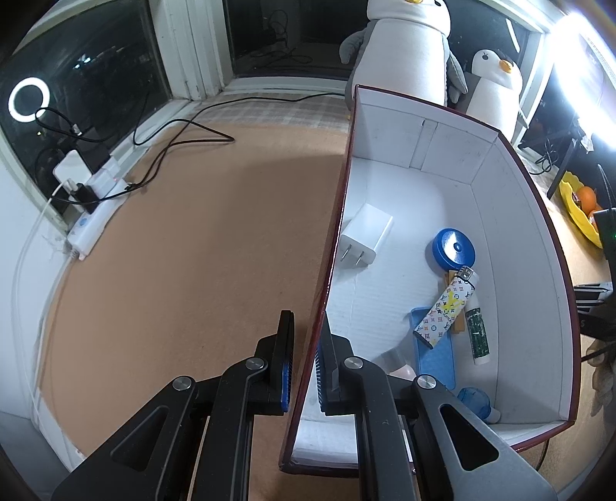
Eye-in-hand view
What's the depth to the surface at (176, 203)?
Approximately 0.258 m.
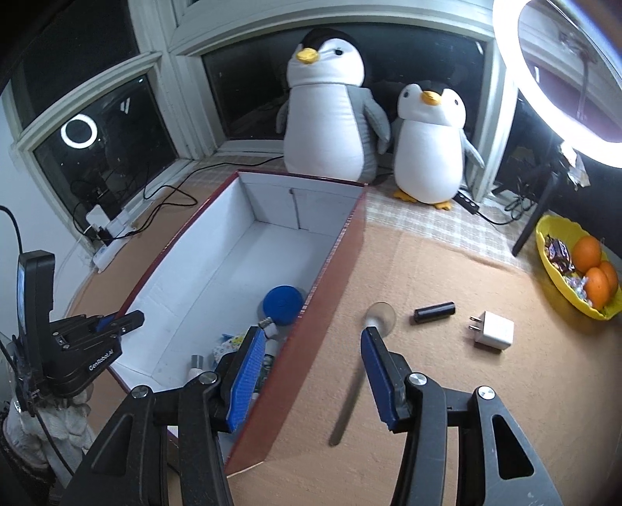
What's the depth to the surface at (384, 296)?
Approximately 0.289 m.
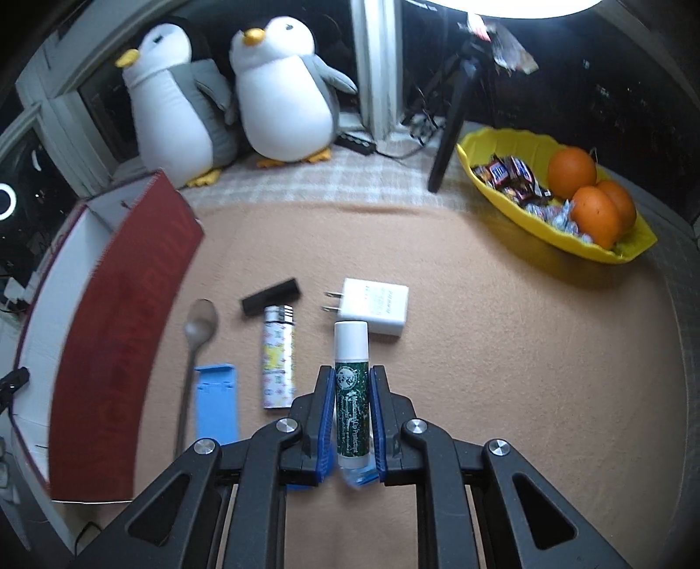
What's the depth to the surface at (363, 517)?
Approximately 0.144 m.
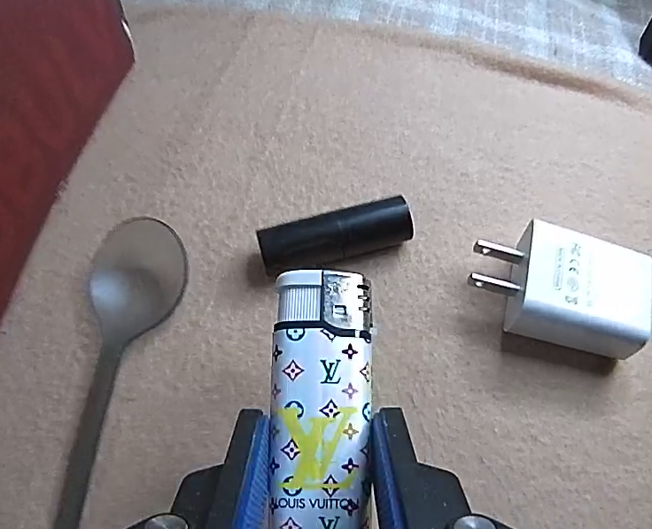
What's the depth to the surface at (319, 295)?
Approximately 0.121 m.
